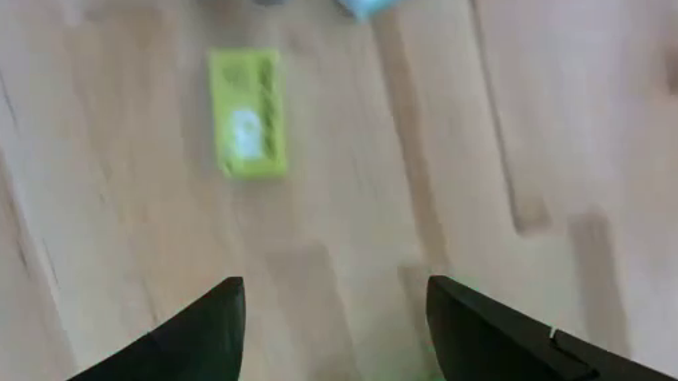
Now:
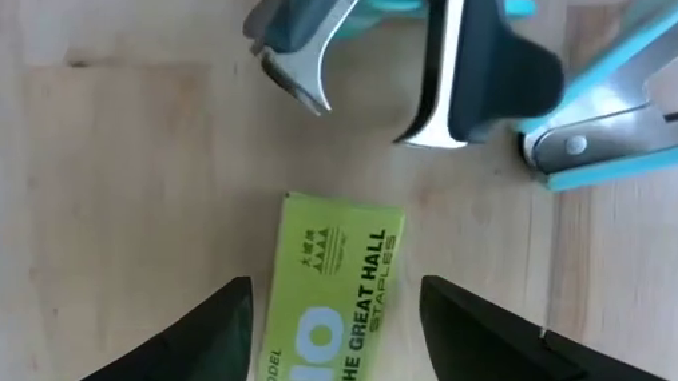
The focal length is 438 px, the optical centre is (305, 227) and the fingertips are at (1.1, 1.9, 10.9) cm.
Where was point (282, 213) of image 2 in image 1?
[211, 64]
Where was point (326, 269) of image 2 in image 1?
[241, 88]
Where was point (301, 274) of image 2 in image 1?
[227, 91]
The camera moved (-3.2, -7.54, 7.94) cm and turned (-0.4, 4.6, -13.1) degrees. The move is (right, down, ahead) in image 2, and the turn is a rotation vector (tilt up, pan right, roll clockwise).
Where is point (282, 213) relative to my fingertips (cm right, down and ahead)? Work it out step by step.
Same point in image 1: (211, 64)
Lens distortion: small
Without the rotation = (211, 64) rotated by (0.4, -4.6, 13.1) degrees = (214, 36)
Disparity in y = 36 − 213 = -177 px
Pixels from centre = 36 − 227 = -191 px
Depth = (focal length × move down − pixels from centre × move ahead) ÷ disparity = (438 × (-7.54) − (-191) × 7.94) ÷ (-177) = (-3302.52 − (-1516.54)) ÷ (-177) = -1785.98 ÷ (-177) = 10.1 cm
Right of the camera = (x − centre x) × depth ÷ focal length = (282 − 305) × 10.1 ÷ 438 = -0.5 cm
Down from the camera = (y − centre y) × depth ÷ focal length = (213 − 227) × 10.1 ÷ 438 = -0.3 cm
From the fingertips = (right, down, depth) − fingertips = (-0.5, -0.3, 10.1) − (1.1, 1.9, 10.9) = (-1.6, -2.2, -0.8) cm
Between the fingers? no
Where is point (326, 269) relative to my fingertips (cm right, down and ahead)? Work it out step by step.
Same point in image 1: (241, 88)
Lens distortion: small
Without the rotation = (241, 88) rotated by (0.4, -4.6, 13.1) degrees = (239, 68)
Disparity in y = 68 − 269 = -201 px
Pixels from centre = 68 − 227 = -159 px
Depth = (focal length × move down − pixels from centre × move ahead) ÷ disparity = (438 × (-7.54) − (-159) × 7.94) ÷ (-201) = (-3302.52 − (-1262.46)) ÷ (-201) = -2040.06 ÷ (-201) = 10.1 cm
Right of the camera = (x − centre x) × depth ÷ focal length = (326 − 305) × 10.1 ÷ 438 = 0.5 cm
Down from the camera = (y − centre y) × depth ÷ focal length = (269 − 227) × 10.1 ÷ 438 = 1.0 cm
From the fingertips = (right, down, depth) − fingertips = (0.5, 1.0, 10.1) − (1.1, 1.9, 10.9) = (-0.6, -0.9, -0.8) cm
Between the fingers? maybe
